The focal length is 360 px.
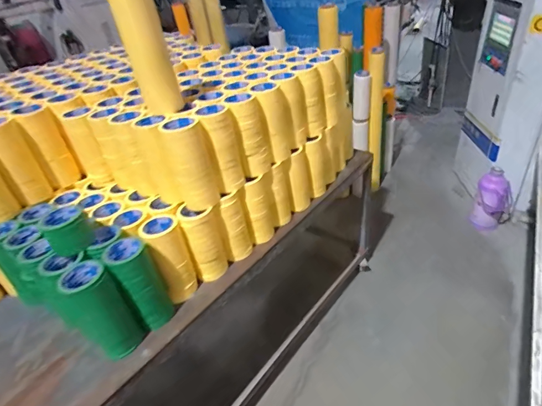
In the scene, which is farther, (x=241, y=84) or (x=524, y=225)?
(x=524, y=225)

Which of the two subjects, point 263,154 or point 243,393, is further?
point 243,393

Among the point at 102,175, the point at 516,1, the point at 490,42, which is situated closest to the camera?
the point at 102,175

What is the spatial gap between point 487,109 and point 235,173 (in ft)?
5.683

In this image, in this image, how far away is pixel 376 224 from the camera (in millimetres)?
2420

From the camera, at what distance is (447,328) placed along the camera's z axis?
1.654m

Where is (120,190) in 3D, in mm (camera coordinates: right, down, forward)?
(-460, -38, 1140)

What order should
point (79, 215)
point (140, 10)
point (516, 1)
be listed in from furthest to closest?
point (516, 1) → point (140, 10) → point (79, 215)

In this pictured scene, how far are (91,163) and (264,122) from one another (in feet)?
1.867

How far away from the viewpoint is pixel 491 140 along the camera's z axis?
1.999 m

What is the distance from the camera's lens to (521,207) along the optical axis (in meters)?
1.932

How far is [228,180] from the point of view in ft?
3.305

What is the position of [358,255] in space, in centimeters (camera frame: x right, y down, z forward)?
(47.5, 28.3, 188.8)

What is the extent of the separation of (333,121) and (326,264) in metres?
1.027

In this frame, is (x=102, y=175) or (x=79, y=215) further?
(x=102, y=175)

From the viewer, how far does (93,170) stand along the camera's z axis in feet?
3.873

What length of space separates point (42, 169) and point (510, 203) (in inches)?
87.46

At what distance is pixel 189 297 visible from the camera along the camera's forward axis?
1042 mm

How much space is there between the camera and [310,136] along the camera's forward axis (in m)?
1.232

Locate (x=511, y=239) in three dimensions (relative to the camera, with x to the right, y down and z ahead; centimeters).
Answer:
(138.6, 20.9, 193.5)

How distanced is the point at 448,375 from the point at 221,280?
1.151 m

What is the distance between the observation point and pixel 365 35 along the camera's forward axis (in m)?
2.410

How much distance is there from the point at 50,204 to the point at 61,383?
500 millimetres
